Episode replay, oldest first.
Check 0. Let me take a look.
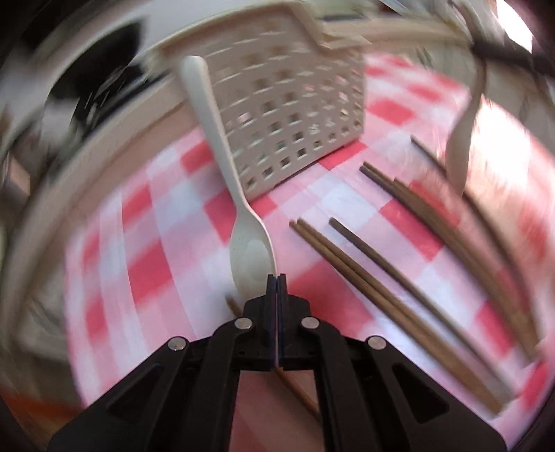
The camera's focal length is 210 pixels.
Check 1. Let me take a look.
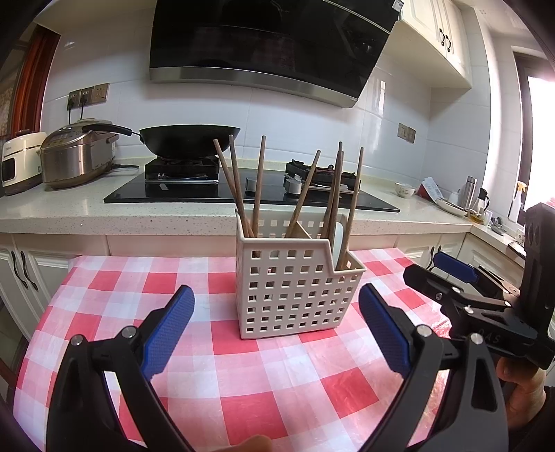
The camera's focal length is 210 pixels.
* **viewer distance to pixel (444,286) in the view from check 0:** 11.3 centimetres
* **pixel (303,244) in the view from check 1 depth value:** 19.8 centimetres
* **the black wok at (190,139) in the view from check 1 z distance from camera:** 46.3 centimetres
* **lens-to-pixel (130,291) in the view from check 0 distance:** 17.6 centimetres
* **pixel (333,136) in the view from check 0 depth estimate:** 17.6 centimetres
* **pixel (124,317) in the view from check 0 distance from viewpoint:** 16.2 centimetres
